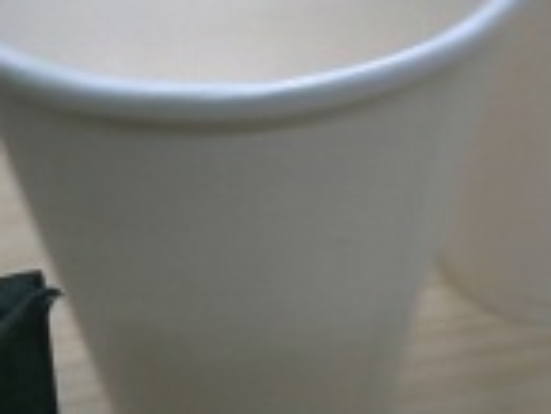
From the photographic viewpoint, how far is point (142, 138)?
0.325ft

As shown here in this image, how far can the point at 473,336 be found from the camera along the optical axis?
208mm

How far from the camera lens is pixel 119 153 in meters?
0.102

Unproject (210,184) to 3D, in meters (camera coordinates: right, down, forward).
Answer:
(-0.008, -0.003, 0.103)

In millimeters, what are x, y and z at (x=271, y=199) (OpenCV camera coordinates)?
(0, -1, 105)

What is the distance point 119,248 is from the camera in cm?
11.5

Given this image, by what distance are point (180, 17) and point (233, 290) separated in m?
0.067

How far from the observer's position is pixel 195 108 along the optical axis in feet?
0.311

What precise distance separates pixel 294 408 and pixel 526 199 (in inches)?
2.98

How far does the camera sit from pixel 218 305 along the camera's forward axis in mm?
120

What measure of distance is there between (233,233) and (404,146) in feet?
0.083

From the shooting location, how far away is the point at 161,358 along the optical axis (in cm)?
13.4

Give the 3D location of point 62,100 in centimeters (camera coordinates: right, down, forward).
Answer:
(-2.5, -1.2, 9.9)

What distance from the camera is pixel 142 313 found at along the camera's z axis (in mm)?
125

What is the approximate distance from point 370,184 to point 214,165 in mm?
22

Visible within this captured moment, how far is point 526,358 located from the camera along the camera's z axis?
20.1cm

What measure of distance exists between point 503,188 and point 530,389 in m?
0.050
